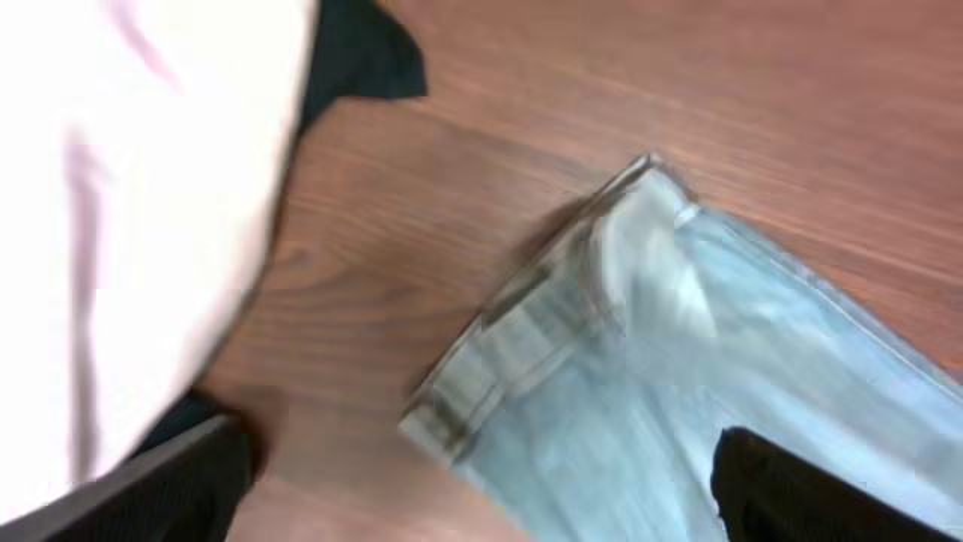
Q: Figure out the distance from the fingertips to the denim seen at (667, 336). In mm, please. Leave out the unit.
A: 195
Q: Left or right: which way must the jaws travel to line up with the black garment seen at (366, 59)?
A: left
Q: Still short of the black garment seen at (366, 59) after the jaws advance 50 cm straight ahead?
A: No
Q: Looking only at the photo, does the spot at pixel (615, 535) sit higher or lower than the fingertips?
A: Lower
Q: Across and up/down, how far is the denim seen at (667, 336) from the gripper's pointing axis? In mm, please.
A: right by 100, then down by 74
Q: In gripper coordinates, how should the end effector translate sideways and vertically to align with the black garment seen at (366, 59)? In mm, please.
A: left by 60, then up by 60
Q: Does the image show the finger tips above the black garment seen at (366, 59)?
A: No
